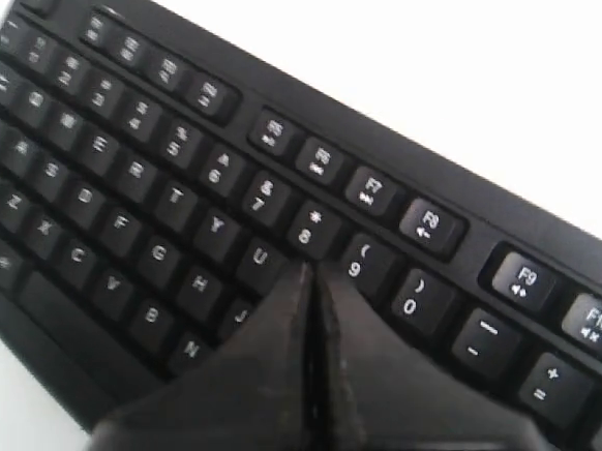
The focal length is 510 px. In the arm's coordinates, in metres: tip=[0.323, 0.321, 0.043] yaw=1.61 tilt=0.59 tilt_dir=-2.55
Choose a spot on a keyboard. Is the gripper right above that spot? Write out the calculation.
Keyboard: pixel (156, 169)
Going straight down, the gripper lands at: (347, 310)
Gap right in the image ≈ -0.070 m
Gap up in the image ≈ 0.046 m
Image right, in the arm's axes = (cos(yaw), sin(yaw)) = (cos(1.61), sin(1.61)) = (-0.039, 0.999)
Image up, in the arm's axes = (-sin(yaw), cos(yaw)) = (-0.999, -0.039)
Move = gap right · image right + gap up · image up = -0.070 · (-0.039, 0.999) + 0.046 · (-0.999, -0.039) = (-0.043, -0.072) m
Goal = tip + move = (0.323, 0.321) + (-0.043, -0.072) = (0.280, 0.249) m
Length of the move = √((-0.043)² + (-0.072)²) = 0.084 m
Lined up (within 0.02 m)? 0.084 ≥ 0.02, so no
